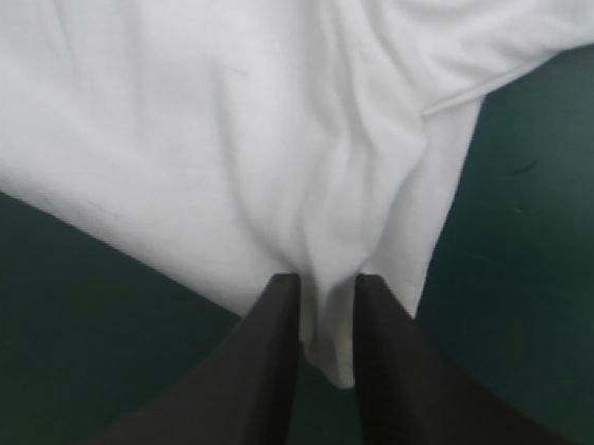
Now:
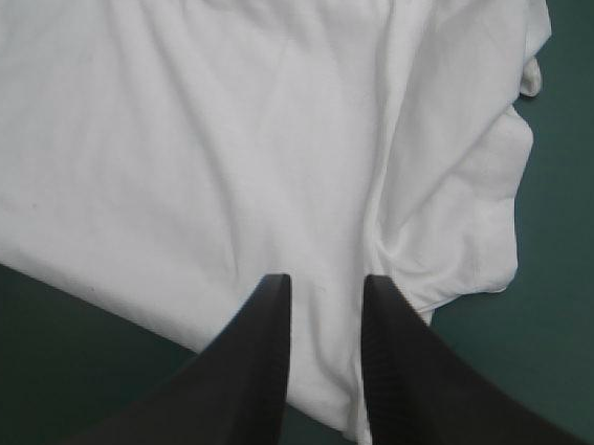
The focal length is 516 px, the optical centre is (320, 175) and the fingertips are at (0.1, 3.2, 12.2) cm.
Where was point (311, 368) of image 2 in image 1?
[230, 231]
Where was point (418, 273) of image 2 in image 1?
[454, 6]
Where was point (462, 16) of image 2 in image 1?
out of view
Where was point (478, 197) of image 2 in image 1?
out of view
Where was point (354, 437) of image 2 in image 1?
[315, 360]
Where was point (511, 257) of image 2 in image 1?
out of view
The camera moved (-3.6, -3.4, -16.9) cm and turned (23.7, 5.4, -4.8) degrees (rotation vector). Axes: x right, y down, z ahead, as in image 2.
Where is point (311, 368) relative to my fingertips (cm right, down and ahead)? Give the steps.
Same point in image 1: (230, 231)
Lens distortion: small
With the camera's turn undone = (230, 231) rotated by (-23.7, -5.4, 4.8) degrees = (146, 464)
Parallax in x = 146 - 311 = -165 px
Pixels from centre = 146 - 320 = -174 px
Depth = (focal length × move right - pixels from centre × move ahead) / parallax = (516 × (-3.6) - (-174) × (-16.9)) / (-165) = (-1857.6 - 2940.6) / (-165) = -4798.2 / (-165) = 29.1 cm
Right of the camera = (x - centre x) × depth / focal length = (311 - 320) × 29.1 / 516 = -0.5 cm
Down from the camera = (y - centre y) × depth / focal length = (368 - 175) × 29.1 / 516 = 10.9 cm
Offset = (right, down, depth) - fingertips = (-0.5, 10.9, 29.1) - (0.1, 3.2, 12.2) = (-0.6, 7.7, 16.9) cm
Between the fingers? no
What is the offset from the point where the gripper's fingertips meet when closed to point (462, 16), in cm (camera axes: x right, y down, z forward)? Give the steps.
Same point in image 1: out of view, so can't triangulate
Depth by eye ≈ 33.5 cm
Right of the camera = (x - centre x) × depth / focal length = (462 - 320) × 33.5 / 516 = 9.2 cm
Down from the camera = (y - centre y) × depth / focal length = (16 - 175) × 33.5 / 516 = -10.3 cm
Offset = (right, down, depth) - fingertips = (9.2, -10.3, 33.5) - (0.1, 3.2, 12.2) = (9.1, -13.5, 21.3) cm
Between the fingers? no
